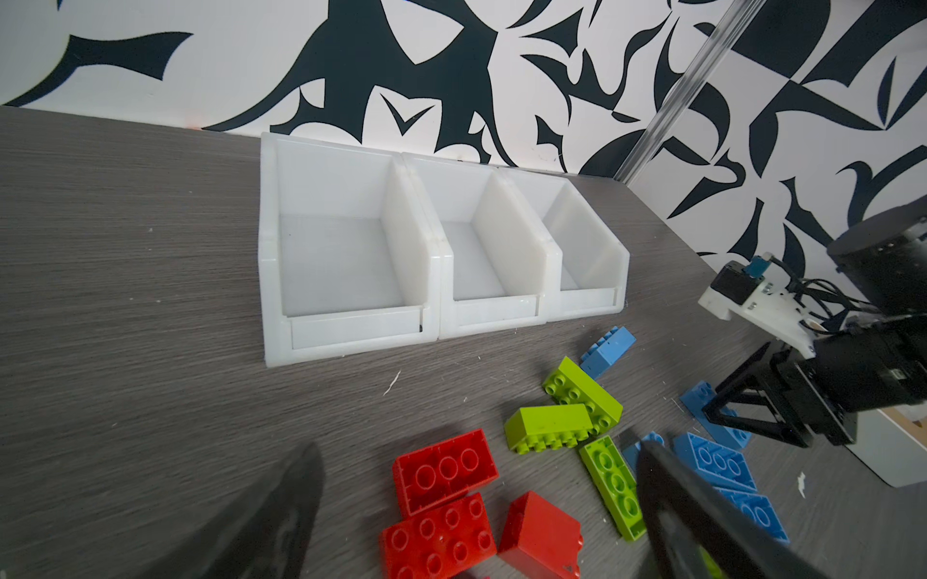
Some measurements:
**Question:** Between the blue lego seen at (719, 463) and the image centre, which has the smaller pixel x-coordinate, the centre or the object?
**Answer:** The centre

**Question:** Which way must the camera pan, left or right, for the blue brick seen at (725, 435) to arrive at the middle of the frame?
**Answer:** Right

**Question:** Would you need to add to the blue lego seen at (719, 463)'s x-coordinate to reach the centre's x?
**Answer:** No

